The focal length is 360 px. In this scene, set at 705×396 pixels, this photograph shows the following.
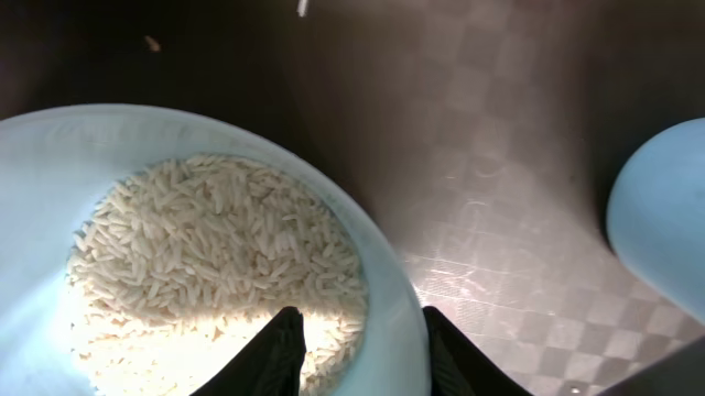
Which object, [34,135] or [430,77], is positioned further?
[430,77]

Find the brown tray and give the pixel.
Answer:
[497,165]

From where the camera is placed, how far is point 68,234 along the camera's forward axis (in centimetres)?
10.4

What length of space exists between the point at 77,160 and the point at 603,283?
16.9 centimetres

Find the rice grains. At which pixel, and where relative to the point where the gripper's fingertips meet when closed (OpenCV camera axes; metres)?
[209,264], offset (-0.042, -0.014, 0.010)

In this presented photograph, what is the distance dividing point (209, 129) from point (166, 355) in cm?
7.2

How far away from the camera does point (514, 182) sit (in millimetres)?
117

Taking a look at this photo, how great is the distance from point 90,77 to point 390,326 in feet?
0.365

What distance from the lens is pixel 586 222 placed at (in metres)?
0.121

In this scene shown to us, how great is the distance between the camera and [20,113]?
0.104m

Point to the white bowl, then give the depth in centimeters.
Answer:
[131,139], 9.1 centimeters

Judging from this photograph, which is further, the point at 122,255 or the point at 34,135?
the point at 122,255

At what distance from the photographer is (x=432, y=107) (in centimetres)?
11.0

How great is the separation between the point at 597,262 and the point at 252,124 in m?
0.126

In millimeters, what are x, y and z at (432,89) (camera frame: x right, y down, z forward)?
(23, -33, 109)

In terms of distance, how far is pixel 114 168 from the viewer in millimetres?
99

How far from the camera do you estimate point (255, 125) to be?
0.109 metres

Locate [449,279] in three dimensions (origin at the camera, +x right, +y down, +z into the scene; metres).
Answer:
(0.032, 0.028, 0.123)

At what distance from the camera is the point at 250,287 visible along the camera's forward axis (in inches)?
4.17
